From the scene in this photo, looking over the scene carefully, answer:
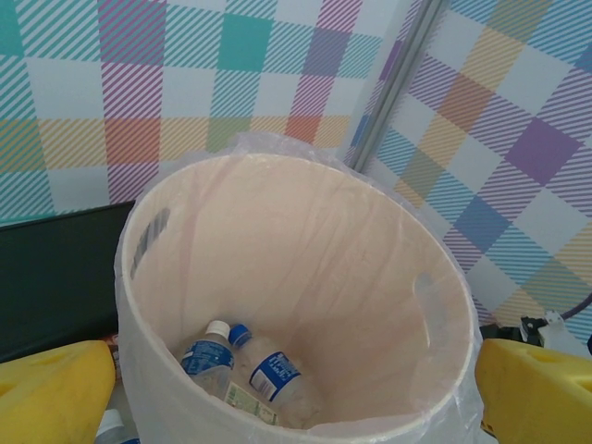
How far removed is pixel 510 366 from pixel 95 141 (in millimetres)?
639

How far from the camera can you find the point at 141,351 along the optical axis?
184 mm

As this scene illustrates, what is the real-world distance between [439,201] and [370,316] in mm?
498

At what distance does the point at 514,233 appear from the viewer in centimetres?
68.7

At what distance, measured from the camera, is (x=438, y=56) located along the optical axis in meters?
0.75

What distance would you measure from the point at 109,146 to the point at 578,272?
2.685ft

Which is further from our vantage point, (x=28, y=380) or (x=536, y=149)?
(x=536, y=149)

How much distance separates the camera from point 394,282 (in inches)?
14.49

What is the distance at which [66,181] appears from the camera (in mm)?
598

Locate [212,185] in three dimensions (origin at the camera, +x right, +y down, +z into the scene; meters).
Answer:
(-0.073, -0.035, 0.341)

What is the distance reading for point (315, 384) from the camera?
47.8cm

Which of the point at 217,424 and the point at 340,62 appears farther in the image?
the point at 340,62

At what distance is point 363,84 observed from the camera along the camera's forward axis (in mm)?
805

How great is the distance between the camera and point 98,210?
0.55 metres

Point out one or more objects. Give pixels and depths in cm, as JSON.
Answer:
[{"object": "bin wall", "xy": [185, 407], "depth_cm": 17.1}]

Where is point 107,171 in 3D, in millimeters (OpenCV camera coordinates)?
(-317, -90, 626)

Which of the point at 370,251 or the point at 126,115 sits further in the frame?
the point at 126,115

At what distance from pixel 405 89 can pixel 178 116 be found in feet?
1.68
